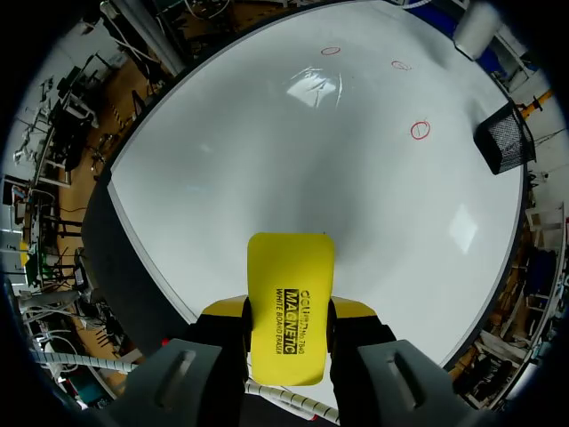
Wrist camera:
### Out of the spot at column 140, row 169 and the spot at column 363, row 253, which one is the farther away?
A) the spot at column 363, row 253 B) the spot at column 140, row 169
B)

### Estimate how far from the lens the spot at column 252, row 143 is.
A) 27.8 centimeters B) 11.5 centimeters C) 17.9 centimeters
C)

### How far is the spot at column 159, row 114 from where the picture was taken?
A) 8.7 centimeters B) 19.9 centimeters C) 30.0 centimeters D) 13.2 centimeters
B)

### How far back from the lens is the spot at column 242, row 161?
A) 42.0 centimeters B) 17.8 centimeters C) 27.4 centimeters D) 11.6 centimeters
B)

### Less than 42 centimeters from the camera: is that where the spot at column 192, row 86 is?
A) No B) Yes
B)

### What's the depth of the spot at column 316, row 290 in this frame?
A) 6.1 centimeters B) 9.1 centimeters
B)

